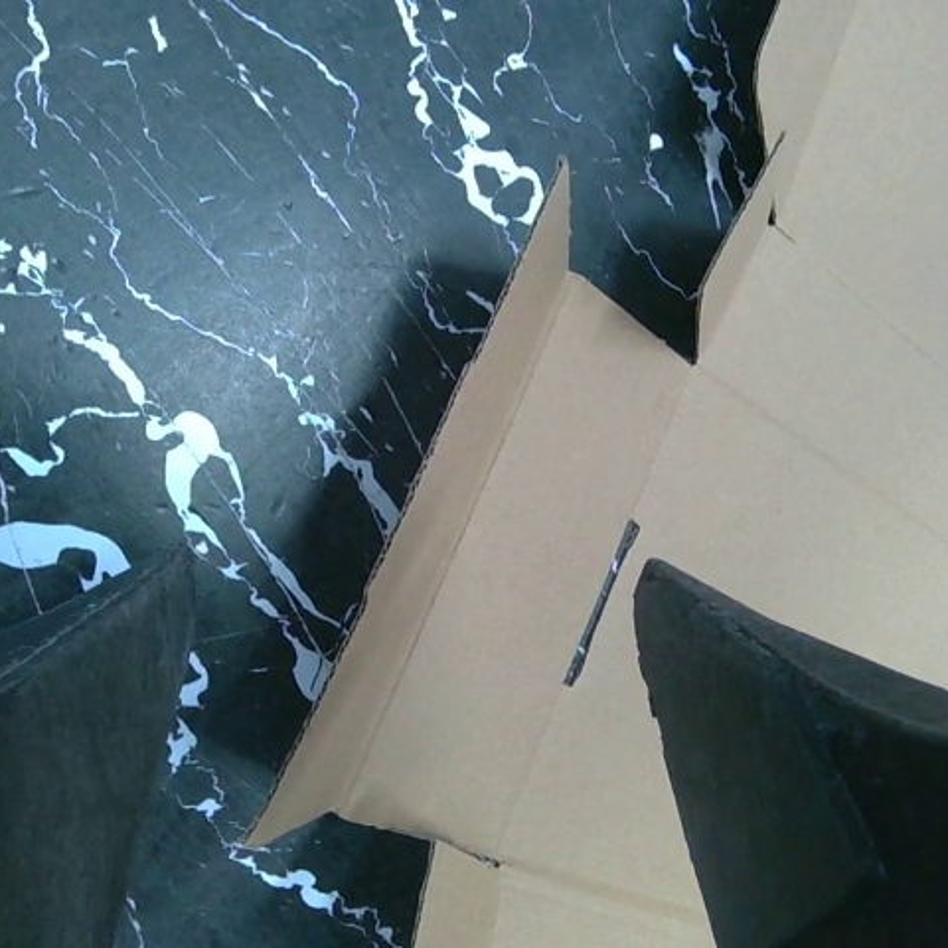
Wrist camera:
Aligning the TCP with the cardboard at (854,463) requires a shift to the right.
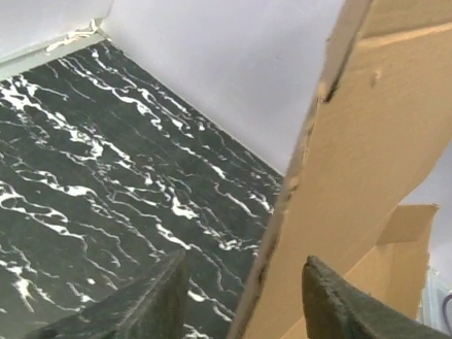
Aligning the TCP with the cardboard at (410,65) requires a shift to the right.
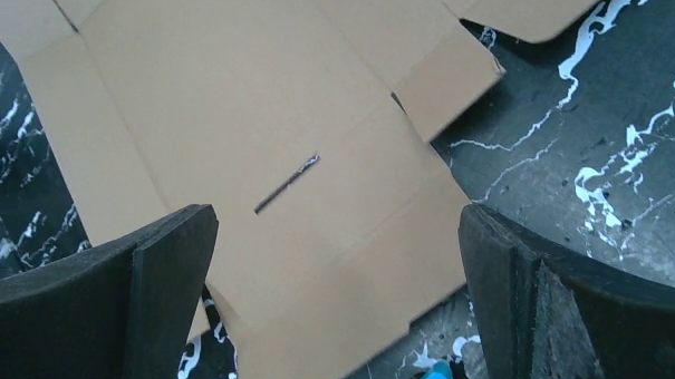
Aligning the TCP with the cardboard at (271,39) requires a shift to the left.
